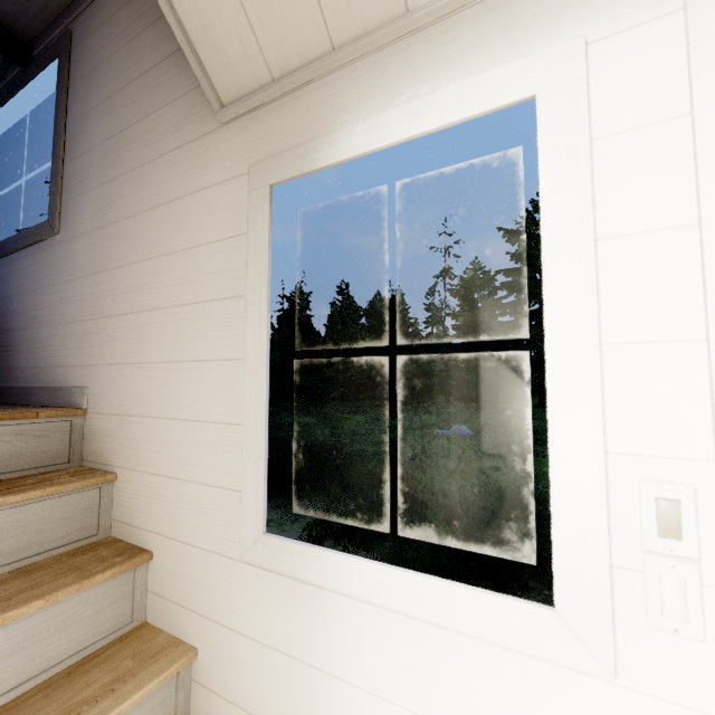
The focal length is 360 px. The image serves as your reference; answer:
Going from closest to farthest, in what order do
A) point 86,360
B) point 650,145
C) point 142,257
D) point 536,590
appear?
point 650,145 → point 142,257 → point 86,360 → point 536,590

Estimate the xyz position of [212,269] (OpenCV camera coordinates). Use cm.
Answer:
(-53, -32, 132)

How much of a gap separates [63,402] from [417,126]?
1.97m

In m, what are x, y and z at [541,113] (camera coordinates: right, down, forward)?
(0.41, -0.55, 0.80)

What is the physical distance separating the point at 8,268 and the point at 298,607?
264 cm

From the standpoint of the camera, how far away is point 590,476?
2.34ft

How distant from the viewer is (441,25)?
0.95m

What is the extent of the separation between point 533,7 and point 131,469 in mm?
1969

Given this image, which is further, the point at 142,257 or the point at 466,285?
the point at 466,285

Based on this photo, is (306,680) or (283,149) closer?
(306,680)

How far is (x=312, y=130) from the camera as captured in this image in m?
1.13

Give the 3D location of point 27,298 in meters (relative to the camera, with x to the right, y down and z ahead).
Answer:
(-1.90, -0.34, 2.05)

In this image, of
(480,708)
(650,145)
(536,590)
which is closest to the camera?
(650,145)

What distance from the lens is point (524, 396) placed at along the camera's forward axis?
63.6 metres

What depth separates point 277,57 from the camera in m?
1.14

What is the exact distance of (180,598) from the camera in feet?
4.22

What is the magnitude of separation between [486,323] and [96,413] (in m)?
54.2

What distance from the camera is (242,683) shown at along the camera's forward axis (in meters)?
1.12

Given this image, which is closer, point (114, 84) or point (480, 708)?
point (480, 708)

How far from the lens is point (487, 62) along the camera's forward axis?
2.90 feet

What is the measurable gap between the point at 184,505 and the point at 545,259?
1.39 meters

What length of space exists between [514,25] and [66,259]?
2.16 metres

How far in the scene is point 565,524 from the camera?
2.39ft
